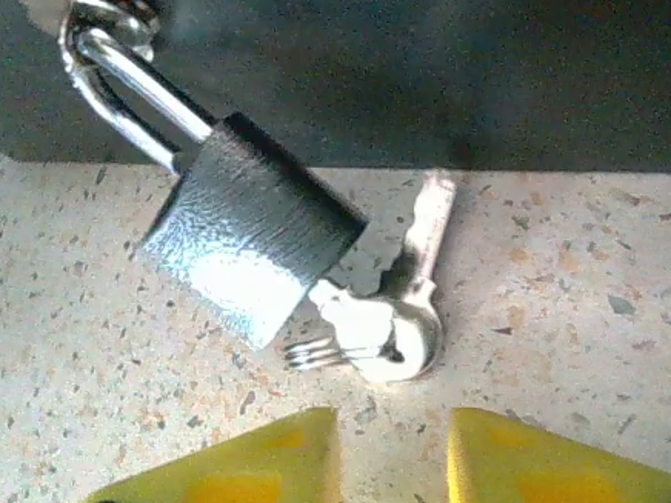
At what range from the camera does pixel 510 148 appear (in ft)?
0.350

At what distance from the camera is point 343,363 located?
11.8 cm

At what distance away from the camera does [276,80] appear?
10.6 centimetres

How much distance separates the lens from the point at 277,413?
0.400 ft

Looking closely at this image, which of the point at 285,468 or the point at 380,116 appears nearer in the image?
the point at 285,468

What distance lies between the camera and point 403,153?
12.0 cm

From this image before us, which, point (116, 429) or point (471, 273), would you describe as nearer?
point (471, 273)

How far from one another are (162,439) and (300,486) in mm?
74

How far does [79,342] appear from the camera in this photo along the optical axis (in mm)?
158

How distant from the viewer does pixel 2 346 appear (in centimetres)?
17.2

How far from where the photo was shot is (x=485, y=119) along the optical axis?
100 mm

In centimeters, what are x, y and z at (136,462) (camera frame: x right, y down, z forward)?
(-4.2, 4.5, 13.5)

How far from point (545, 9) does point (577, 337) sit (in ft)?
0.177

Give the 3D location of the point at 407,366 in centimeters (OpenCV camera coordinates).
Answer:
(1.3, 2.0, 10.7)

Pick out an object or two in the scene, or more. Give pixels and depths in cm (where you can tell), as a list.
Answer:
- key [393,336]: 10.6 cm
- padlock [248,234]
- desk [659,303]: 9.4 cm

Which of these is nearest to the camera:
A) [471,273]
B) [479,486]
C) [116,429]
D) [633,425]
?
[479,486]

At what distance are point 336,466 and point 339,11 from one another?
68 mm
